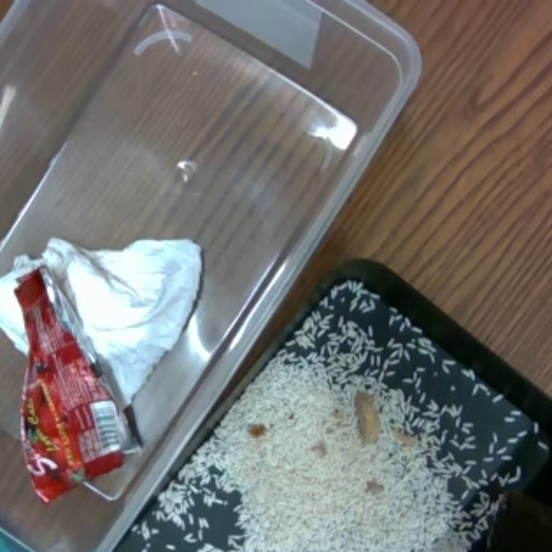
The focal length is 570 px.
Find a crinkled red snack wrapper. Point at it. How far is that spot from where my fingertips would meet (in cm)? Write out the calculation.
Where the fingertips would meet: at (214, 522), depth ≈ 9.5 cm
Crinkled red snack wrapper: at (74, 428), depth ≈ 34.5 cm
Forward = object depth - fingertip depth = 34.5 - 9.5 = 25.0 cm
Right of the fingertips ≈ -8.6 cm
Down from the fingertips ≈ 3.5 cm
Distance = sqrt(forward^2 + right^2 + down^2) = sqrt(25.0^2 + (-8.6)^2 + 3.5^2) = 26.7 cm
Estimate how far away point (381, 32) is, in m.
0.260
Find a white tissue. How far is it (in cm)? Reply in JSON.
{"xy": [128, 288], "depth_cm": 34.7}
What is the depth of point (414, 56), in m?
0.255
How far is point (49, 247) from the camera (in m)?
0.352
